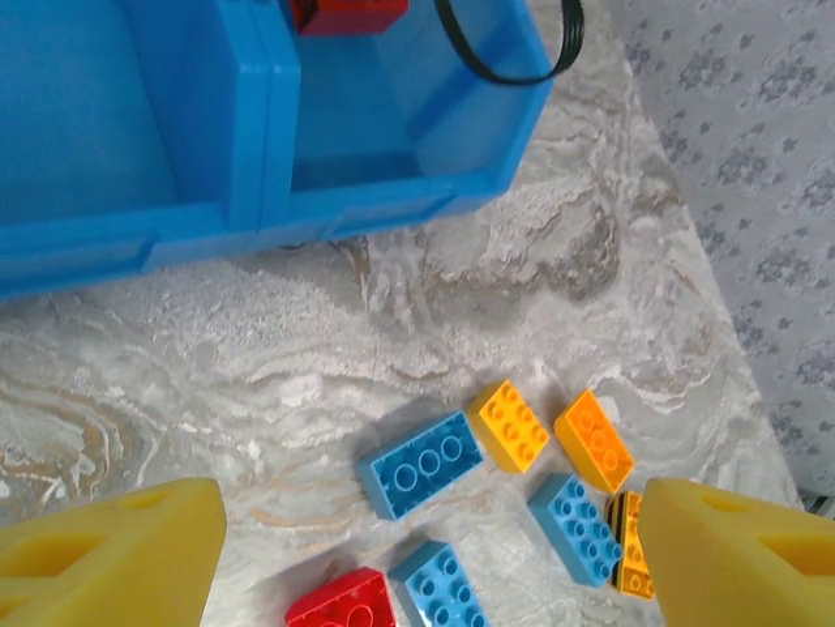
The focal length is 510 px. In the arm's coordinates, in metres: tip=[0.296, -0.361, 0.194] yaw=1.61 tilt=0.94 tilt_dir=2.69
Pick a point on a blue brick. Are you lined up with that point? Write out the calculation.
Blue brick: pixel (420, 464)
Spot straight below the gripper: (223, 502)
Gap right in the image ≈ 0.091 m
Gap up in the image ≈ 0.019 m
Image right, in the arm's axes = (cos(yaw), sin(yaw)) = (cos(1.61), sin(1.61)) = (-0.039, 0.999)
Image up, in the arm's axes = (-sin(yaw), cos(yaw)) = (-0.999, -0.039)
Move = gap right × image right + gap up × image up = 0.091 × (-0.039, 0.999) + 0.019 × (-0.999, -0.039) = (-0.023, 0.090) m
Goal = tip + move = (0.296, -0.361) + (-0.023, 0.090) = (0.273, -0.271) m
Distance to move = √((-0.023)² + 0.090²) = 0.093 m
Lined up (within 0.02 m)? 0.093 ≥ 0.02, so no
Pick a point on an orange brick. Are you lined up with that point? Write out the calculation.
Orange brick: pixel (594, 440)
Spot straight below the gripper: (223, 502)
Gap right in the image ≈ 0.225 m
Gap up in the image ≈ 0.038 m
Image right, in the arm's axes = (cos(yaw), sin(yaw)) = (cos(1.61), sin(1.61)) = (-0.039, 0.999)
Image up, in the arm's axes = (-sin(yaw), cos(yaw)) = (-0.999, -0.039)
Move = gap right × image right + gap up × image up = 0.225 × (-0.039, 0.999) + 0.038 × (-0.999, -0.039) = (-0.047, 0.223) m
Goal = tip + move = (0.296, -0.361) + (-0.047, 0.223) = (0.249, -0.138) m
Distance to move = √((-0.047)² + 0.223²) = 0.228 m
Lined up (within 0.02 m)? 0.228 ≥ 0.02, so no
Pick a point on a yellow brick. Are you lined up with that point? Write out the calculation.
Yellow brick: pixel (512, 425)
Spot straight below the gripper: (223, 502)
Gap right in the image ≈ 0.153 m
Gap up in the image ≈ 0.043 m
Image right, in the arm's axes = (cos(yaw), sin(yaw)) = (cos(1.61), sin(1.61)) = (-0.039, 0.999)
Image up, in the arm's axes = (-sin(yaw), cos(yaw)) = (-0.999, -0.039)
Move = gap right × image right + gap up × image up = 0.153 × (-0.039, 0.999) + 0.043 × (-0.999, -0.039) = (-0.049, 0.151) m
Goal = tip + move = (0.296, -0.361) + (-0.049, 0.151) = (0.247, -0.210) m
Distance to move = √((-0.049)² + 0.151²) = 0.159 m
Lined up (within 0.02 m)? 0.159 ≥ 0.02, so no
